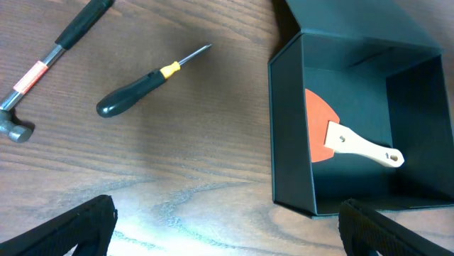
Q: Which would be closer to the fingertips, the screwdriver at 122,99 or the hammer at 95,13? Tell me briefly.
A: Closest is the screwdriver.
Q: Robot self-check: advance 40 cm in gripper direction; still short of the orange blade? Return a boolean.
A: false
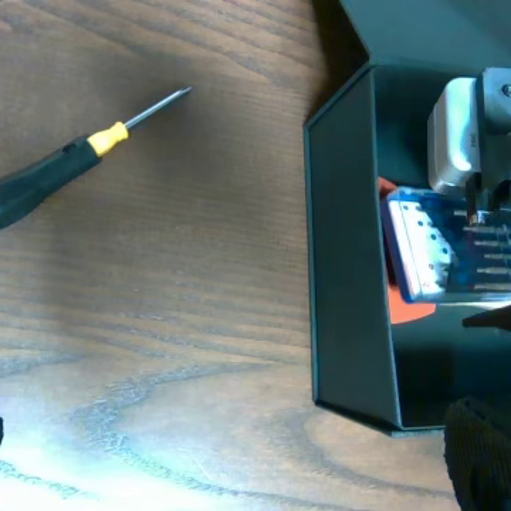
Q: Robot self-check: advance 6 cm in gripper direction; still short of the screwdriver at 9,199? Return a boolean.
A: true
